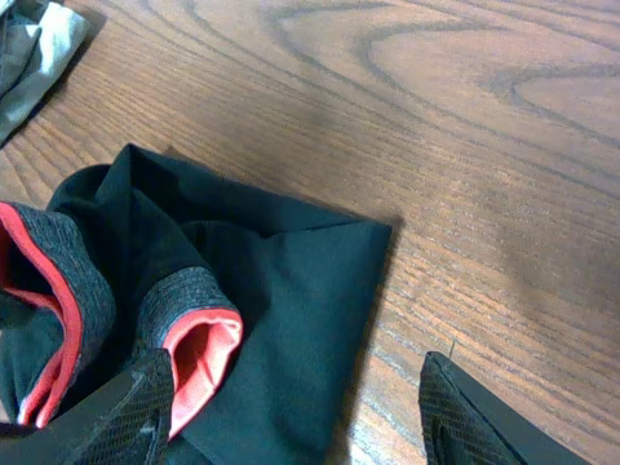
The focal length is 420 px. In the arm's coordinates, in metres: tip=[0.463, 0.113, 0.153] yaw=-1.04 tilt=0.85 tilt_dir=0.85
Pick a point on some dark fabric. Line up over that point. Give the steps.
Dark fabric: pixel (167, 220)
Where the gripper would land: (391, 390)
Error right in the image ≈ -0.133 m
Error up in the image ≈ 0.104 m
Image right, in the arm's axes = (cos(yaw), sin(yaw)) = (cos(-1.04), sin(-1.04)) = (0.506, -0.862)
Image up, in the arm's axes = (-sin(yaw), cos(yaw)) = (0.862, 0.506)
Move = error right × image right + error up × image up = -0.133 × (0.506, -0.862) + 0.104 × (0.862, 0.506) = (0.022, 0.167) m
Target = tip + move = (0.463, 0.113) + (0.022, 0.167) = (0.485, 0.280) m
Distance to move = √(0.022² + 0.167²) = 0.168 m
Lined up before moving (within 0.02 m)? 0.168 ≥ 0.02, so no
